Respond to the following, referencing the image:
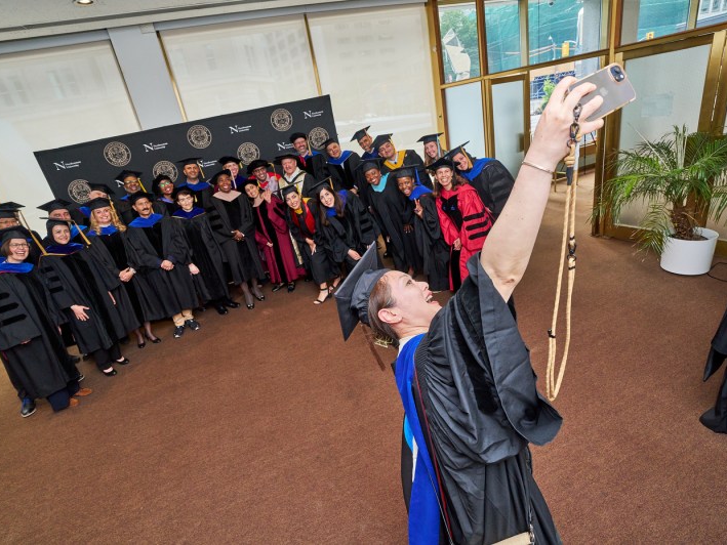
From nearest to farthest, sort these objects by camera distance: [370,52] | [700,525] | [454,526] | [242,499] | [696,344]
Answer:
[454,526]
[700,525]
[242,499]
[696,344]
[370,52]

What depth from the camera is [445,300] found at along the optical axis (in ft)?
14.5

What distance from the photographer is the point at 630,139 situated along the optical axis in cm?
477

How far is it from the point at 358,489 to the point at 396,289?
68.6 inches

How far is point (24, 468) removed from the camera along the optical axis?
298 centimetres

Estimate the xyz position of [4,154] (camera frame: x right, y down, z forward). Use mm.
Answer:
(-5224, -1721, 5610)

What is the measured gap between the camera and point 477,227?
4.01m

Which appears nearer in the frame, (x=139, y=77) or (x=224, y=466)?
(x=224, y=466)

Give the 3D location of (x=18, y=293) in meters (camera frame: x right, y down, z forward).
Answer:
(-3.00, 0.18, 3.36)

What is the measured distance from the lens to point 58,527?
8.00 feet

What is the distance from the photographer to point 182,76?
6179 mm

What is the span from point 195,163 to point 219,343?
2.55 meters

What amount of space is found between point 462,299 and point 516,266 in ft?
0.41

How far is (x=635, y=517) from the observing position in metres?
1.94

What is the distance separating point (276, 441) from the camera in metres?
2.85

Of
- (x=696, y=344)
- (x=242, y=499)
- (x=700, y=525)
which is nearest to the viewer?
(x=700, y=525)

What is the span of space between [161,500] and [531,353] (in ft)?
9.45

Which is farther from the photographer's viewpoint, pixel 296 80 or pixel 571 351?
pixel 296 80

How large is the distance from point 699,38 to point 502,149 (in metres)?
3.64

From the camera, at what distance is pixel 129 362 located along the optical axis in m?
4.31

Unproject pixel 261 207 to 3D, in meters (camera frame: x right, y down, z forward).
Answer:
(-1.38, -0.88, 5.29)

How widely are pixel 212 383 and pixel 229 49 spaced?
213 inches

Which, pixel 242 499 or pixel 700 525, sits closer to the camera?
pixel 700 525
